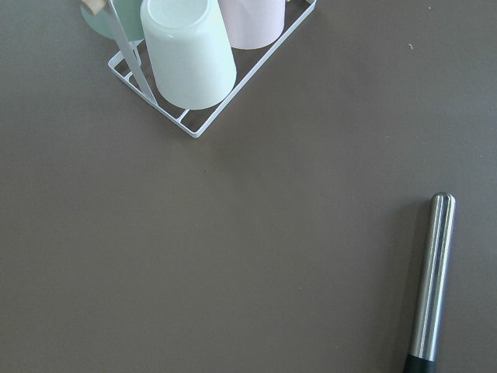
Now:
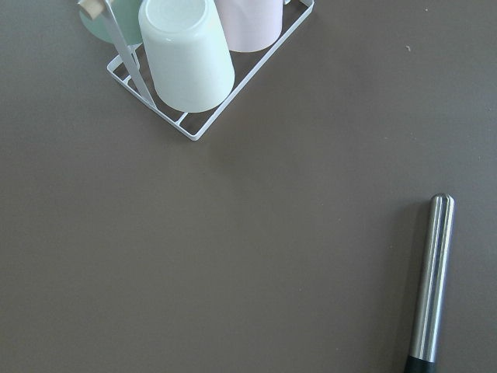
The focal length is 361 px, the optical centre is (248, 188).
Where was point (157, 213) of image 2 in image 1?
[157, 210]
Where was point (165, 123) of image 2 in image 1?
[166, 119]
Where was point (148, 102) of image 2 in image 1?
[149, 99]
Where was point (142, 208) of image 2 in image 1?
[142, 205]
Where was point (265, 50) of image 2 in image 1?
[267, 47]
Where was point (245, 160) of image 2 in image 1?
[246, 158]
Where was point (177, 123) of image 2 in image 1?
[178, 120]
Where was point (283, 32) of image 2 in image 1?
[285, 29]
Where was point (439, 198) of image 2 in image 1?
[440, 197]
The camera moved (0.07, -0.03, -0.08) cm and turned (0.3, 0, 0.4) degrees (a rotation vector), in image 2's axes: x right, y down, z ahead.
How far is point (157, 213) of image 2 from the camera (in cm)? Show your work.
In image 1: (157, 210)
Lens distortion: small
Without the rotation = (157, 210) rotated by (-0.3, 0, -0.4) degrees = (157, 213)
Shift in x = 157 − 157 = 0 px, too small to triangulate
Estimated depth ≈ 39.5 cm
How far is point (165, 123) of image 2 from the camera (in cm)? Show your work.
In image 1: (166, 119)
Lens distortion: small
Without the rotation = (166, 119) rotated by (-0.3, 0, -0.4) degrees = (166, 122)
Shift in x = 166 − 165 = 1 px, too small to triangulate
Estimated depth ≈ 41.8 cm
